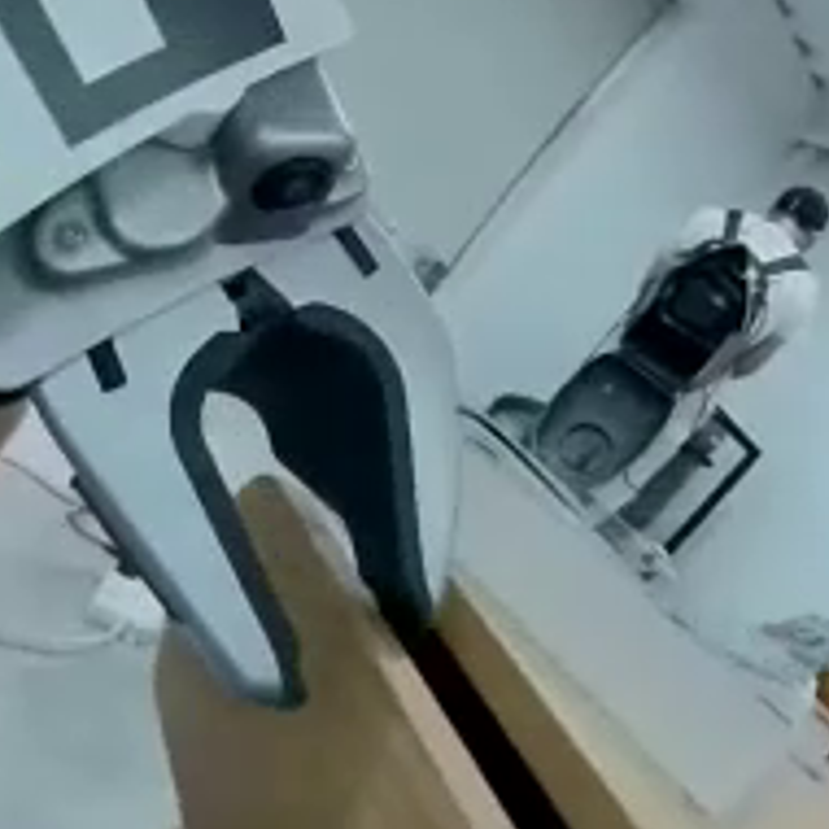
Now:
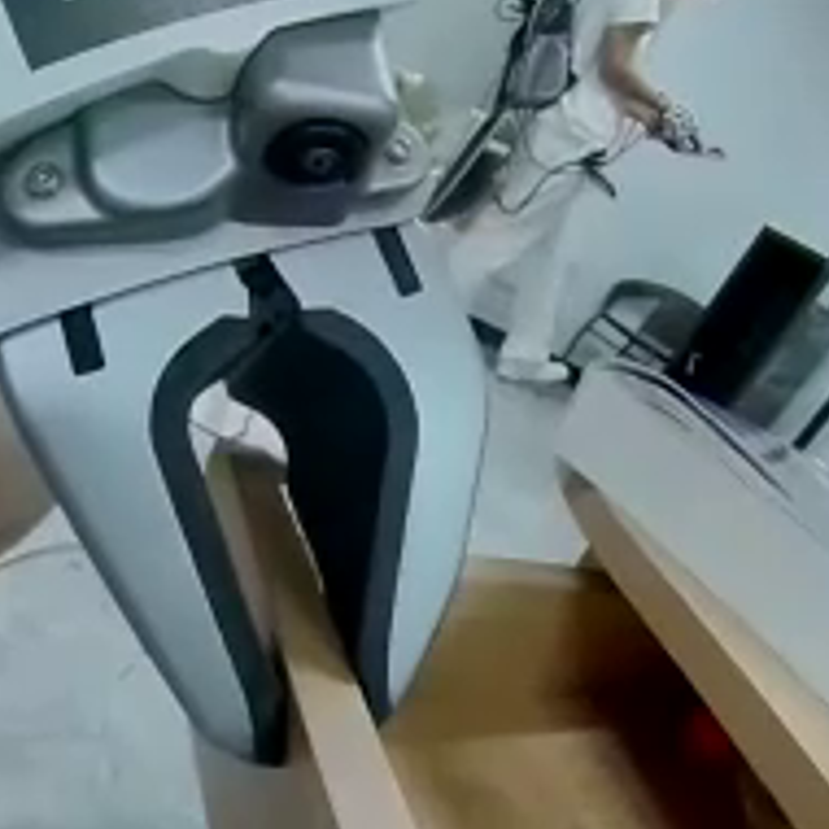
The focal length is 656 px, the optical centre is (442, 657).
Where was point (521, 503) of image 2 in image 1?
hidden
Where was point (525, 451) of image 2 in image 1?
hidden
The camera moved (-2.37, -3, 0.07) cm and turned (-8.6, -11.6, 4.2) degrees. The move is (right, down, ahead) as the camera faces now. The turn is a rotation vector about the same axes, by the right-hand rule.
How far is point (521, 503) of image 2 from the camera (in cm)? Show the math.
In image 1: hidden, so can't triangulate
Estimated depth ~ 154.1 cm
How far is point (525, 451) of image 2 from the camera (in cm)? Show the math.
In image 1: hidden, so can't triangulate
Estimated depth ~ 186.6 cm
